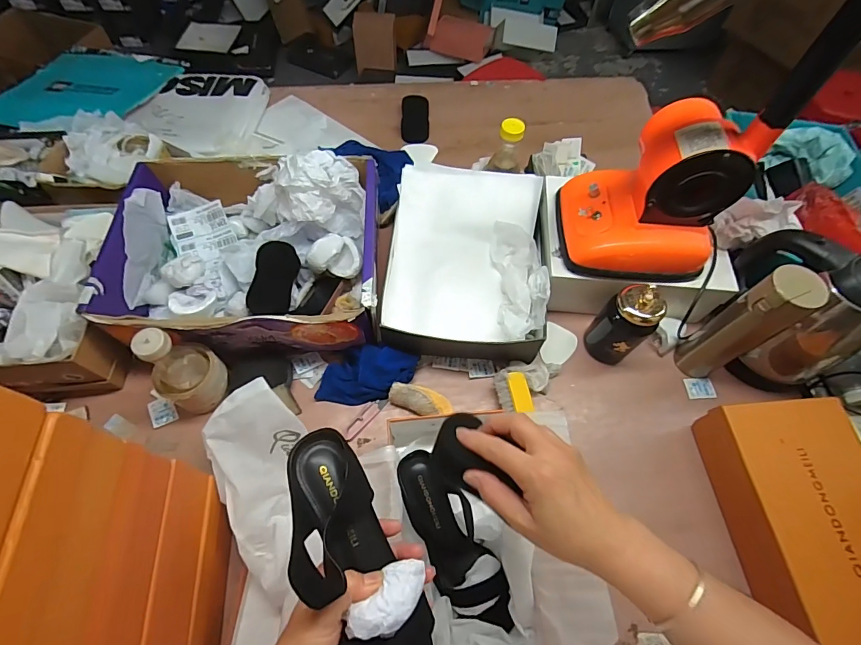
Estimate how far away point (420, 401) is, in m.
0.650
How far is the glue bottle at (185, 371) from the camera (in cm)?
60.9
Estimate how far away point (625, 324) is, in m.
0.634
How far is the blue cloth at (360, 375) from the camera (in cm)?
68.0
